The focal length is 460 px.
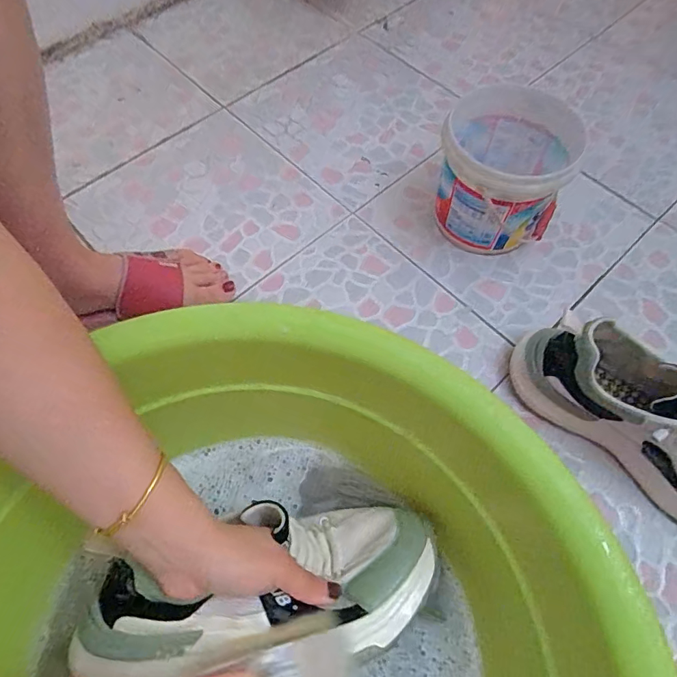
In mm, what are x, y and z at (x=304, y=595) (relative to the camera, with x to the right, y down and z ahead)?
(-25, 191, 338)

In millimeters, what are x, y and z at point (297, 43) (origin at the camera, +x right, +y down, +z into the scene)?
(-67, -478, 737)

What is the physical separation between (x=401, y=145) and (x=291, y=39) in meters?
0.284

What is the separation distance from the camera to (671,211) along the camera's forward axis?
0.611 m

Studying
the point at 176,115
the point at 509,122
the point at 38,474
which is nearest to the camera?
the point at 38,474

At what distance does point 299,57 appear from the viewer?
721mm

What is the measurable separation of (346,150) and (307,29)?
10.03 inches

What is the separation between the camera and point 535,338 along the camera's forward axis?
49.8 centimetres

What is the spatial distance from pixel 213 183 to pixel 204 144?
7.7 centimetres

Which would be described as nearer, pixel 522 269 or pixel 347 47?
pixel 522 269

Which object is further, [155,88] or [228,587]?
[155,88]

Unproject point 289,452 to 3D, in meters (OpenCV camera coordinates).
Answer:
(-0.047, 0.110, 0.441)

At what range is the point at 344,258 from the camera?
587 millimetres

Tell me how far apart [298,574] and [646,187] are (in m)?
0.654

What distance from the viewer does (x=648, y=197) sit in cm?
61.8

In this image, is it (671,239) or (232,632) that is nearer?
(232,632)

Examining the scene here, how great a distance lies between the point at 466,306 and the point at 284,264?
9.24 inches

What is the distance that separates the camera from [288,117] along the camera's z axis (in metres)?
0.681

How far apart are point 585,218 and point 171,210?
55.2 centimetres

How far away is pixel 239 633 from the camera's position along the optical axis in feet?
1.065

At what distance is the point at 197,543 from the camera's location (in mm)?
300

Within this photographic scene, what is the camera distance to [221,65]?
734 millimetres

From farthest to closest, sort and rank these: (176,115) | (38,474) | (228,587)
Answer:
(176,115), (228,587), (38,474)
